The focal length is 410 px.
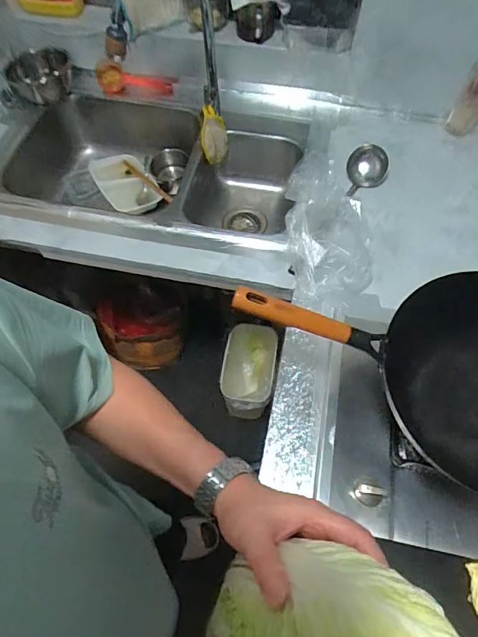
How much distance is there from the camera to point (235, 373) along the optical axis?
1530mm

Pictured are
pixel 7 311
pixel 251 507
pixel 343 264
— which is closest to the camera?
pixel 7 311

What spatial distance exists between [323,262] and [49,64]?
3.076ft

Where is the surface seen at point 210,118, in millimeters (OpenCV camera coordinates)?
(-67, -474, 977)

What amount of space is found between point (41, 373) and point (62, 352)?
1.29 inches

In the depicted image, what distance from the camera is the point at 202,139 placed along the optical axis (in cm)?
104.0

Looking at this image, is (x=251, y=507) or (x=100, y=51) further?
(x=100, y=51)

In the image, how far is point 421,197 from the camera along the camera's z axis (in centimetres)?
90.1

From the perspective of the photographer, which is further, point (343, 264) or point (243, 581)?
point (343, 264)

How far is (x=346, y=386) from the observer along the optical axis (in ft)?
2.29

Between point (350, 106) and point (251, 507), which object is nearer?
point (251, 507)

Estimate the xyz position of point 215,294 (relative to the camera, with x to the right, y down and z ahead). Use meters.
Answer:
(-0.079, -0.082, 1.405)

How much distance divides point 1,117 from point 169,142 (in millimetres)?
436

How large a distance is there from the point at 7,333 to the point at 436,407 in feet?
1.89

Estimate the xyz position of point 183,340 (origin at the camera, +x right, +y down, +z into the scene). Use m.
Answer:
(-0.200, 0.079, 1.488)

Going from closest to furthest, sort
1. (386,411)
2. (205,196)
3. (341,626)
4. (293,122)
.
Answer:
(341,626)
(386,411)
(293,122)
(205,196)

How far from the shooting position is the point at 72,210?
35.70 inches

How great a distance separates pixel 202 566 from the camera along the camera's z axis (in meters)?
1.25

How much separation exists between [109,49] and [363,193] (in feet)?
1.99

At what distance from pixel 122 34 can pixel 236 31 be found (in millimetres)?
359

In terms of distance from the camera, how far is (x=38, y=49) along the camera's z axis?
3.598ft

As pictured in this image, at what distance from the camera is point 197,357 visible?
1.48 metres

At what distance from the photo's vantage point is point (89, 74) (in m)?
1.10
